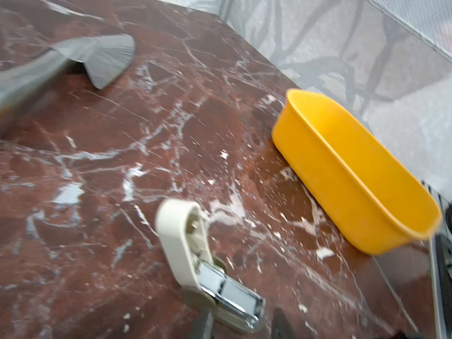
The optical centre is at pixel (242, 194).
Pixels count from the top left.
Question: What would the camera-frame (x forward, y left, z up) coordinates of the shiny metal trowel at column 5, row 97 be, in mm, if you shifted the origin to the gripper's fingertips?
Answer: (61, 167, 115)

